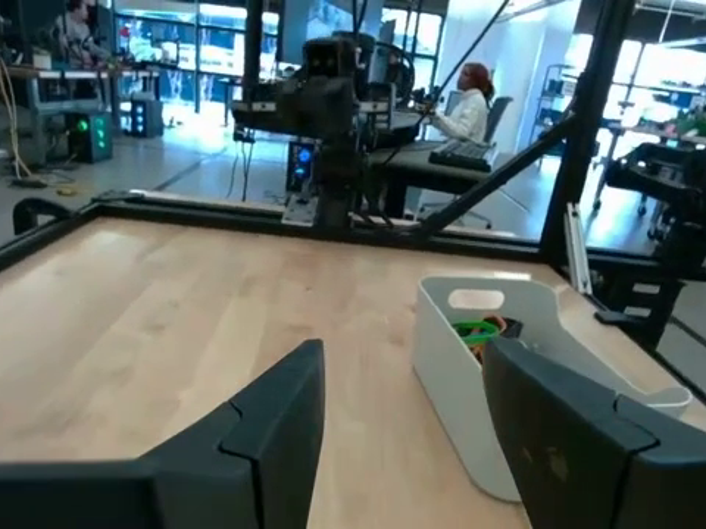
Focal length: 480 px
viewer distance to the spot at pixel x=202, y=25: 419 cm
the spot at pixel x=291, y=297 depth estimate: 55 cm
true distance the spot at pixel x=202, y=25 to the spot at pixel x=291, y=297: 441 cm
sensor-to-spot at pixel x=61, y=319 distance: 44 cm
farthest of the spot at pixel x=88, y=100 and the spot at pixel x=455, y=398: the spot at pixel x=88, y=100
